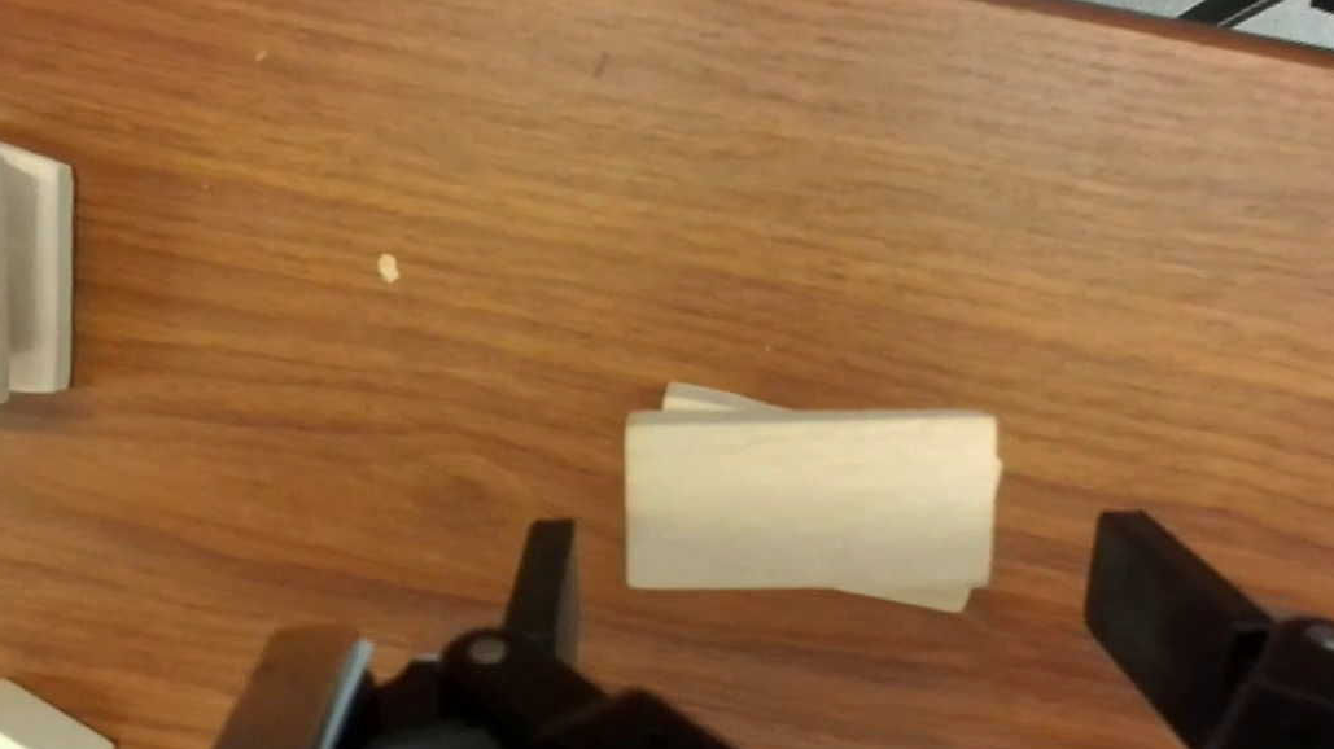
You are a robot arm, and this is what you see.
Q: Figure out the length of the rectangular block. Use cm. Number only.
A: 6.7
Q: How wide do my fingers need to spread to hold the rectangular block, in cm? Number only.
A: 3.2
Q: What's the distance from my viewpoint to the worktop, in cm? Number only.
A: 20.0
